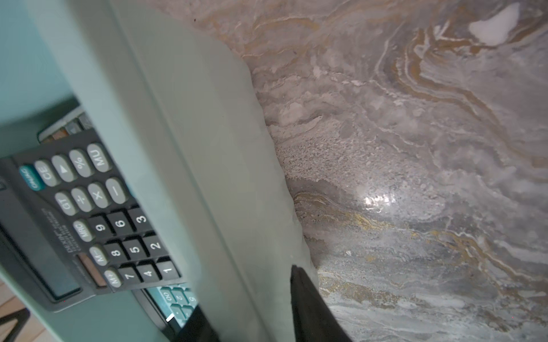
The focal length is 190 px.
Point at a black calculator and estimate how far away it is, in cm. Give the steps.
Position in the image: (82, 247)
Edge pixels: (46, 143), (101, 294)
Size in the image = sqrt((101 - 46)^2 + (294 - 143)^2) = 161 px
Real size ≈ 12.1 cm
Depth = focal length * real size / size in the image = 190 * 12.1 / 161 = 14.3 cm
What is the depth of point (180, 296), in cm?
18.9
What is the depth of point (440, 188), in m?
0.16
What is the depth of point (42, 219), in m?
0.15
